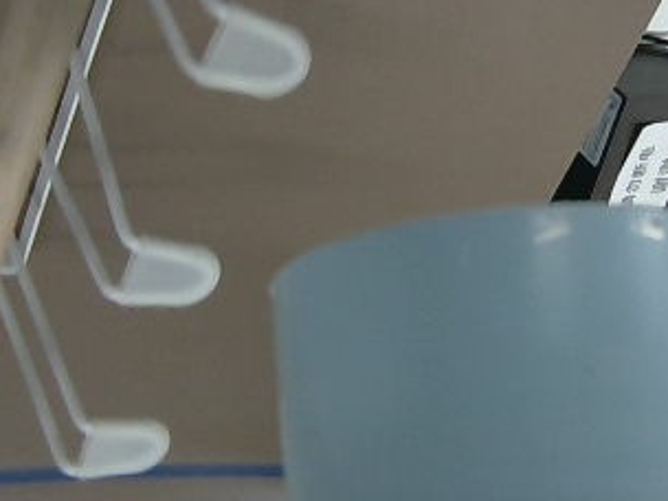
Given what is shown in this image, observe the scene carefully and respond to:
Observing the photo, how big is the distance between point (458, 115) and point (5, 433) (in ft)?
0.850

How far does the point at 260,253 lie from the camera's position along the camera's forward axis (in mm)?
494

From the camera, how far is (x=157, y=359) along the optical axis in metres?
0.513

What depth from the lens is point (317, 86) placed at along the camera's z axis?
1.460ft

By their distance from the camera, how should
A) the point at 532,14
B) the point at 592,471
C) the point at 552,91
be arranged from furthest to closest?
the point at 552,91, the point at 532,14, the point at 592,471

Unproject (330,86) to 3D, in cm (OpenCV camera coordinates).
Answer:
(-0.2, -7.2, 44.7)

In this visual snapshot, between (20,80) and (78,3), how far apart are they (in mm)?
20

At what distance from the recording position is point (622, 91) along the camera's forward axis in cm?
57.5

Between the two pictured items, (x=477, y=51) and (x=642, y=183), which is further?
(x=642, y=183)

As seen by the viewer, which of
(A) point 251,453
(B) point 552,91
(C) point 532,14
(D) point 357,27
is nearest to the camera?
(D) point 357,27

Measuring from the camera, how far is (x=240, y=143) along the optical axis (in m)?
0.450

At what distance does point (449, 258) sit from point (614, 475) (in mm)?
30

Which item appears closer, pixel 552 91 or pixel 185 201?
pixel 185 201

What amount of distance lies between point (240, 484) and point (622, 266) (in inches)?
19.96

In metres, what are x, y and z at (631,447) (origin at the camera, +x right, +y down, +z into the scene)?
(0.033, 0.022, 0.112)

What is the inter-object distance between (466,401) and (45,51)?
125 millimetres

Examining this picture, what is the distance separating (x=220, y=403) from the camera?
21.62 inches

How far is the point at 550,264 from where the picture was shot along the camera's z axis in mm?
115

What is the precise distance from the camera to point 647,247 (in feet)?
0.385

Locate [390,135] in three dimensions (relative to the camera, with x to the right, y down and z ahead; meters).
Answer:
(0.026, -0.054, 0.477)

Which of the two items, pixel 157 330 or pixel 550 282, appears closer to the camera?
pixel 550 282

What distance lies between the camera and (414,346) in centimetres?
11.9
